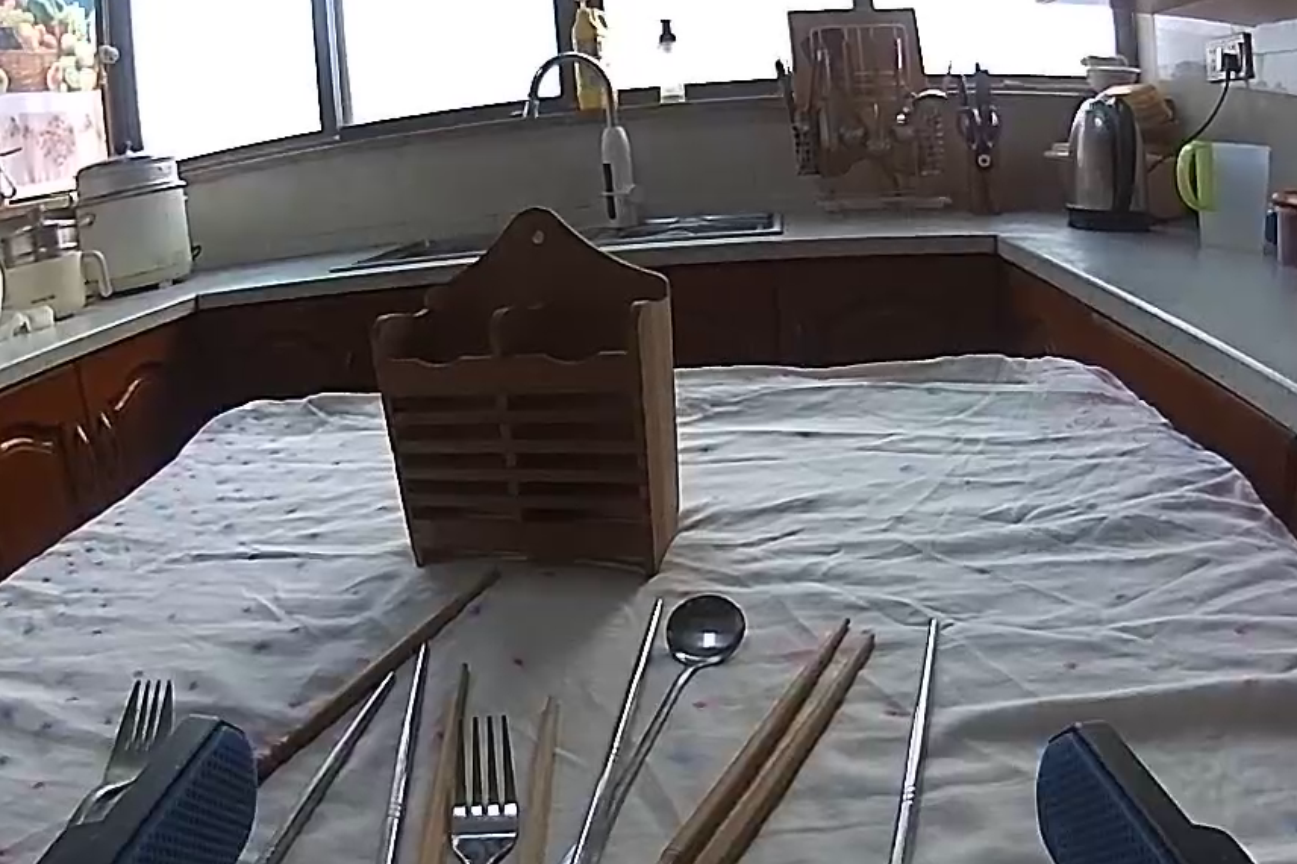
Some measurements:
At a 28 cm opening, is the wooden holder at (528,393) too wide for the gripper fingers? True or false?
False
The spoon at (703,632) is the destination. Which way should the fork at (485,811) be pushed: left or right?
right
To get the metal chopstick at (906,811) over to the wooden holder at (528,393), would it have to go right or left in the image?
left
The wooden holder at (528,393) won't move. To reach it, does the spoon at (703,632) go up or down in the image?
up
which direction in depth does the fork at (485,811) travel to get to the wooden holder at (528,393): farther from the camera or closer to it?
farther
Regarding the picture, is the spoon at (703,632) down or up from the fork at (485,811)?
up
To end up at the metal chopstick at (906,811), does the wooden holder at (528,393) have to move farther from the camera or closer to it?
closer
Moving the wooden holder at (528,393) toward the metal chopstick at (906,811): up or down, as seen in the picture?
down
